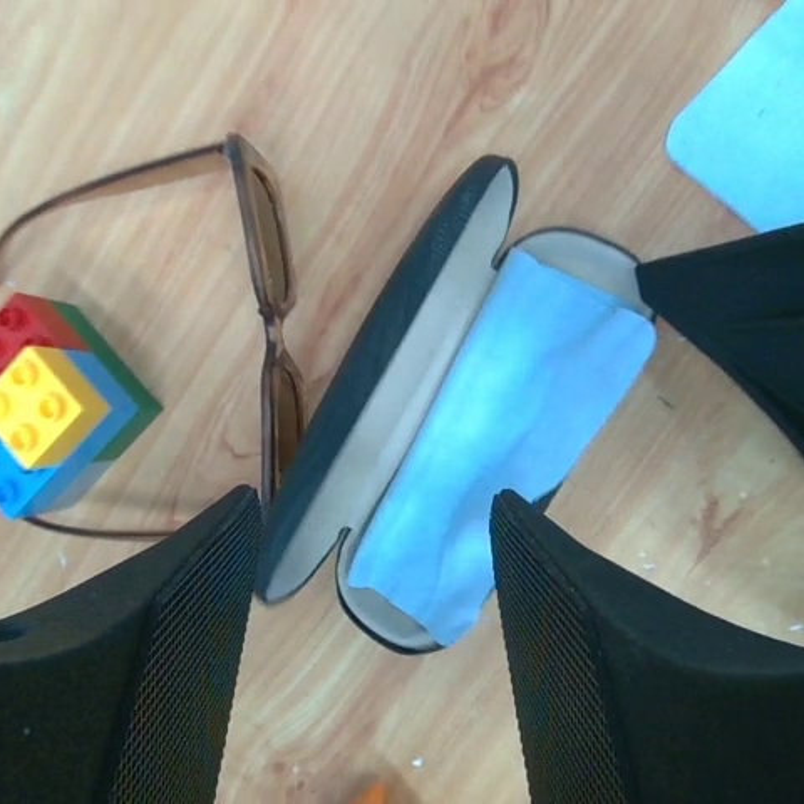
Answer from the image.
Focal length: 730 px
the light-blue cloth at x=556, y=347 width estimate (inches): 2.0
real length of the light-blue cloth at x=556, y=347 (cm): 13.0
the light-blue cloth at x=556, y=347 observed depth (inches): 9.6
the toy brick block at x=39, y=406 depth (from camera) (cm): 25.1
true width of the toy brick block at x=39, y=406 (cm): 3.5
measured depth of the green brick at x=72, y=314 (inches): 12.1
